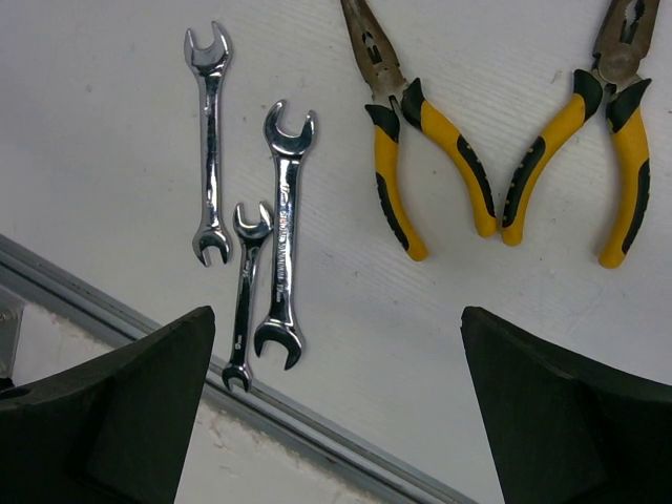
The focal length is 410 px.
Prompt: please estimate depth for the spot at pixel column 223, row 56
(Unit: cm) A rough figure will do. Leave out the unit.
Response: 26

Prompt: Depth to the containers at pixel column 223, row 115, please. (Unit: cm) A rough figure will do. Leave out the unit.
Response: Not in frame

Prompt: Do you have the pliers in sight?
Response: Yes

